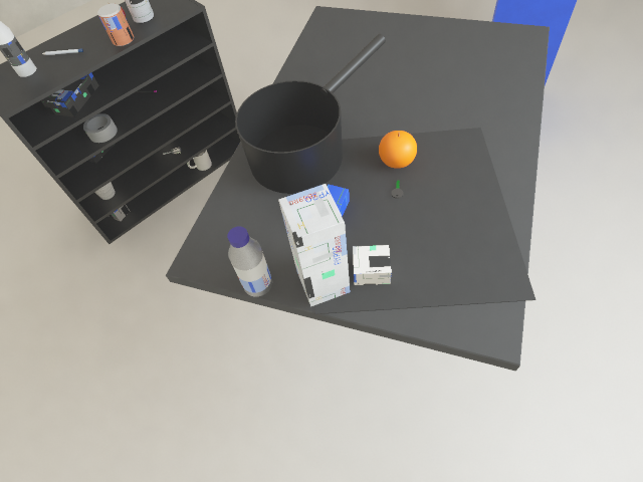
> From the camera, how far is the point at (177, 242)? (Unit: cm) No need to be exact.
About 195 centimeters.
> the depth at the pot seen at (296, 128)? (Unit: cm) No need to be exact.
About 101 centimeters.
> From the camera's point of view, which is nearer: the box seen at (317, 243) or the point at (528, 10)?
The box seen at (317, 243).
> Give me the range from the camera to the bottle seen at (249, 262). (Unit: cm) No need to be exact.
About 71 centimeters.
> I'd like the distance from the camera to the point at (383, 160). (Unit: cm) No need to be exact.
About 90 centimeters.
